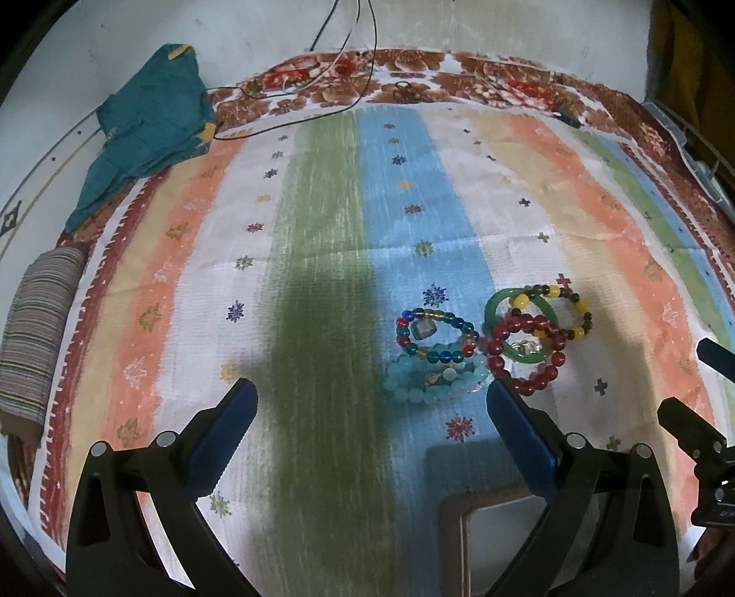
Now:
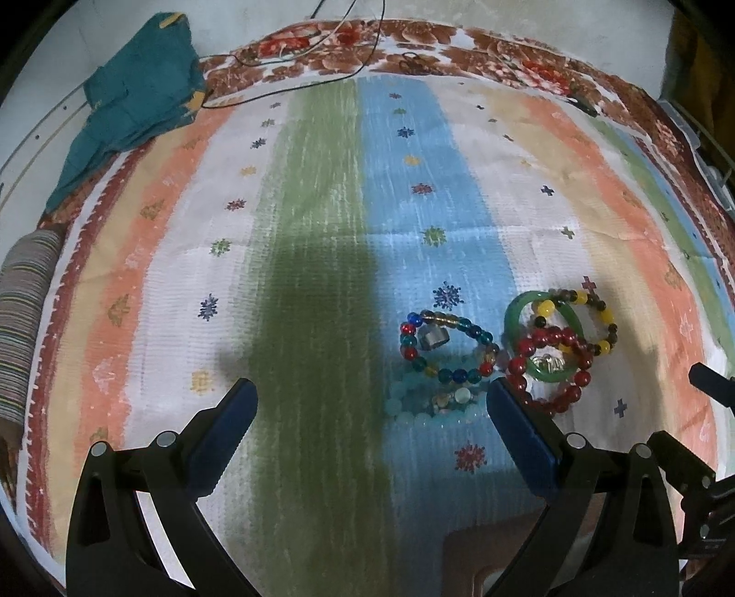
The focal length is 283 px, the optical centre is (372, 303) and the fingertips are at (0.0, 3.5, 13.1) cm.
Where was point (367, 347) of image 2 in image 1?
[369, 339]
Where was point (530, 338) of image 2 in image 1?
[505, 324]
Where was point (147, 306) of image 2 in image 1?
[178, 313]
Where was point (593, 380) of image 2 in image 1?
[568, 360]
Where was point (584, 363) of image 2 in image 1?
[557, 345]
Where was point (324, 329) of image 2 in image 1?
[333, 326]
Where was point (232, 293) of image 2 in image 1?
[256, 299]
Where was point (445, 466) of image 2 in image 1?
[437, 435]
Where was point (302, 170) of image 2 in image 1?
[310, 197]
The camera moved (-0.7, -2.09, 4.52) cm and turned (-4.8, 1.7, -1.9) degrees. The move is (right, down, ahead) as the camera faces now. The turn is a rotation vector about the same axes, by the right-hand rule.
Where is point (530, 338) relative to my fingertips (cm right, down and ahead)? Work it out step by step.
Same point in image 1: (505, 324)
Lens distortion: too large to triangulate
Depth ≈ 17.0 cm
Right of the camera ≈ 10.7 cm
Down from the camera ≈ 2.4 cm
Offset = (right, down, depth) − fingertips = (10.7, 2.4, 17.0) − (0.0, 3.5, 13.1) = (10.7, -1.1, 3.9) cm
Would closing now pinch that exact spot? no
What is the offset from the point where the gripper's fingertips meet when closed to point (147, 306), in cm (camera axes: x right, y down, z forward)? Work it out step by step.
Same point in image 1: (178, 313)
Lens distortion: too large to triangulate
Depth ≈ 20.1 cm
Right of the camera ≈ -20.9 cm
Down from the camera ≈ 0.4 cm
Offset = (right, down, depth) − fingertips = (-20.9, 0.4, 20.1) − (0.0, 3.5, 13.1) = (-20.9, -3.1, 7.0) cm
Would closing now pinch that exact spot? no
